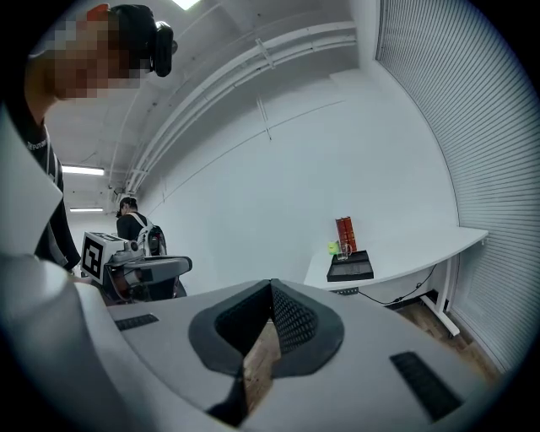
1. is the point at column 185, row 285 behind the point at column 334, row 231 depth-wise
yep
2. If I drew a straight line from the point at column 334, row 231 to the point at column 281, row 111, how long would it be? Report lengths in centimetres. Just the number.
138.2
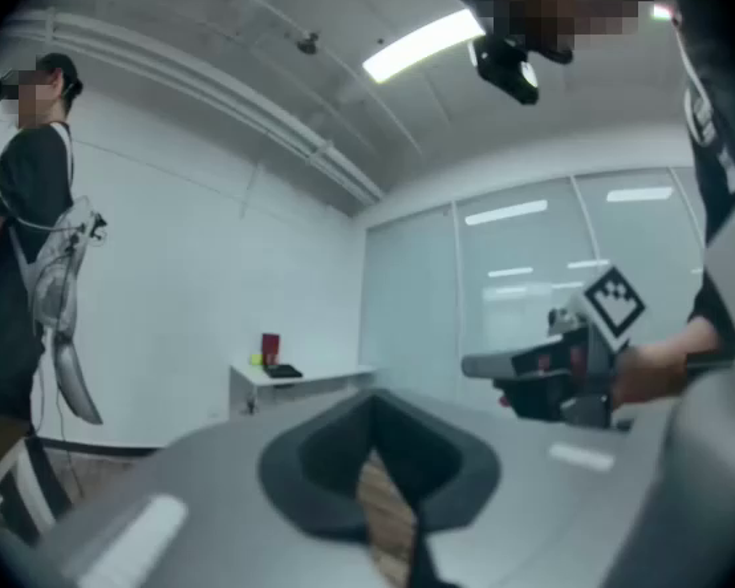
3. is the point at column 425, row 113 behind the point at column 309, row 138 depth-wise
yep
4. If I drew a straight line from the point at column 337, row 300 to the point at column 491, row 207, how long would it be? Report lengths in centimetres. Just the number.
188.7
